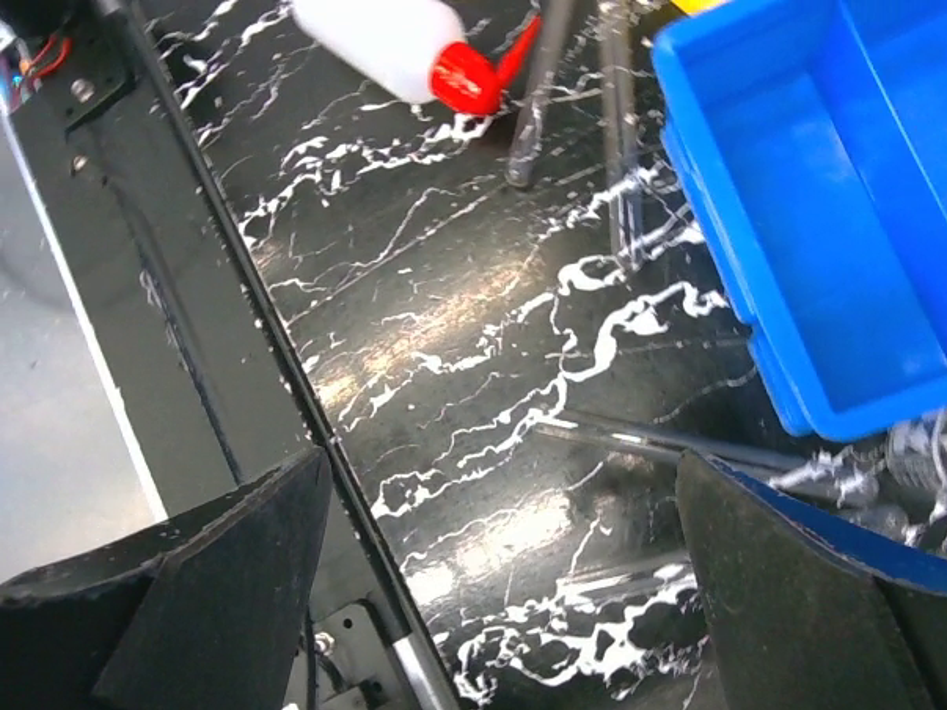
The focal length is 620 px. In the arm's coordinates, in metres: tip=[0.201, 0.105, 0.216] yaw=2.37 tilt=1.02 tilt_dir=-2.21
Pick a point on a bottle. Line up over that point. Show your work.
Bottle: pixel (405, 46)
Going straight down, the gripper lands at: (585, 463)
Offset right in the picture: about -0.091 m
Offset up in the picture: about 0.240 m
Picture right, in the arm's axes = (cos(yaw), sin(yaw)) = (cos(2.37), sin(2.37)) = (-0.717, 0.697)
Picture up, in the arm's axes = (-sin(yaw), cos(yaw)) = (-0.697, -0.717)
Move = offset right * picture right + offset up * picture up = -0.091 * (-0.717, 0.697) + 0.240 * (-0.697, -0.717) = (-0.102, -0.236) m
Target = tip + move = (0.201, 0.105) + (-0.102, -0.236) = (0.099, -0.131) m
Distance to move = sqrt((-0.102)^2 + (-0.236)^2) = 0.257 m
Lined up before moving (within 0.02 m)? 0.257 >= 0.02, so no
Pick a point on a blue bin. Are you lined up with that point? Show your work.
Blue bin: pixel (836, 132)
Going straight down, the gripper lands at: (585, 463)
Offset right in the picture: about 0.143 m
Offset up in the picture: about 0.177 m
Picture right, in the arm's axes = (cos(yaw), sin(yaw)) = (cos(2.37), sin(2.37)) = (-0.717, 0.697)
Picture up, in the arm's axes = (-sin(yaw), cos(yaw)) = (-0.697, -0.717)
Move = offset right * picture right + offset up * picture up = 0.143 * (-0.717, 0.697) + 0.177 * (-0.697, -0.717) = (-0.226, -0.027) m
Target = tip + move = (0.201, 0.105) + (-0.226, -0.027) = (-0.025, 0.078) m
Distance to move = sqrt((-0.226)^2 + (-0.027)^2) = 0.228 m
Lined up (within 0.02 m)? 0.228 >= 0.02, so no
